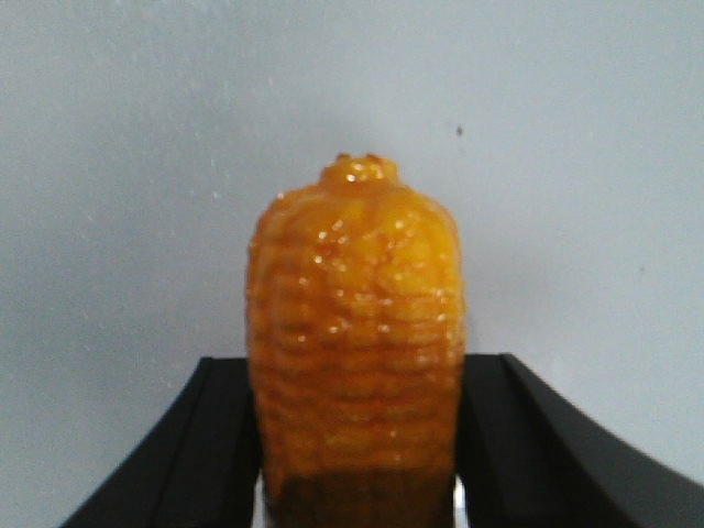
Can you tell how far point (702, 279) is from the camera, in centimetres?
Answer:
15.7 cm
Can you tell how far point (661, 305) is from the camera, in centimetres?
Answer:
15.7 cm
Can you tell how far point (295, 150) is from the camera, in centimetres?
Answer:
14.9 cm
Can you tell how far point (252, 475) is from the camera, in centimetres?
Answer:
9.8 cm
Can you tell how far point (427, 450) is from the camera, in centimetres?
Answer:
9.4 cm
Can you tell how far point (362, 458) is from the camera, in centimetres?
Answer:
9.1 cm
